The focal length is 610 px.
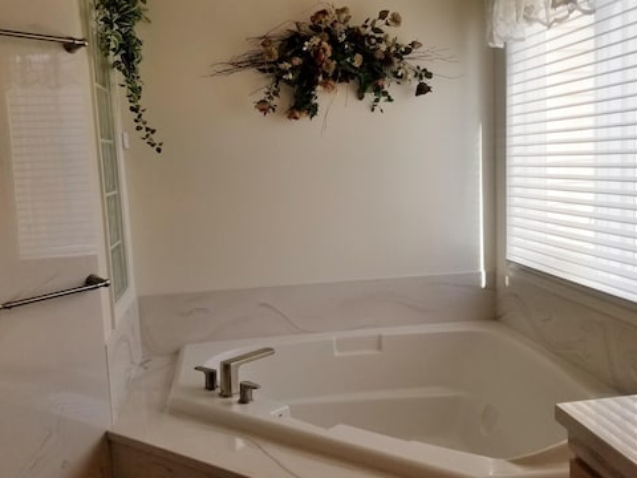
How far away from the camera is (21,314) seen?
1545mm

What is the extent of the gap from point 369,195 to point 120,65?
113 centimetres

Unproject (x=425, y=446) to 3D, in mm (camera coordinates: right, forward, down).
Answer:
(277, 1585, 539)

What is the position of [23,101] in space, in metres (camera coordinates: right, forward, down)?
(-0.75, 1.55, -0.35)

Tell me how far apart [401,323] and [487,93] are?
108cm

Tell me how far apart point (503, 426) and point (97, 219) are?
1649mm

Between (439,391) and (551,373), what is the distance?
569mm

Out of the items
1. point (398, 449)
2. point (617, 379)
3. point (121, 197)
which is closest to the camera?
point (398, 449)

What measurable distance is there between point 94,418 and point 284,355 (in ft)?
2.98

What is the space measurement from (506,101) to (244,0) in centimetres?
117

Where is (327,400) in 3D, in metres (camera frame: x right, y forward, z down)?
(0.04, 2.54, 0.67)

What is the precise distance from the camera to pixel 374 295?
271cm

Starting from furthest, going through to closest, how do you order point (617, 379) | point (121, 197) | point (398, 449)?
point (121, 197) → point (617, 379) → point (398, 449)

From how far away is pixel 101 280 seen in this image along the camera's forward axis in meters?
1.78

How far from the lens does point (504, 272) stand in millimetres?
2682

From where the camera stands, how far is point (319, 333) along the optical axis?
2662 millimetres

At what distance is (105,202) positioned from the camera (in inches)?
81.4

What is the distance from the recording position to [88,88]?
1.89m

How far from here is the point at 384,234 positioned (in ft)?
8.82

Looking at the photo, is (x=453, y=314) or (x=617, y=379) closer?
(x=617, y=379)

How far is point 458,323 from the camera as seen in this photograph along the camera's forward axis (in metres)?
2.75

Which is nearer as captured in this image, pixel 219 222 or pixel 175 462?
pixel 175 462

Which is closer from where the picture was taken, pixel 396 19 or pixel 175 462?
pixel 175 462
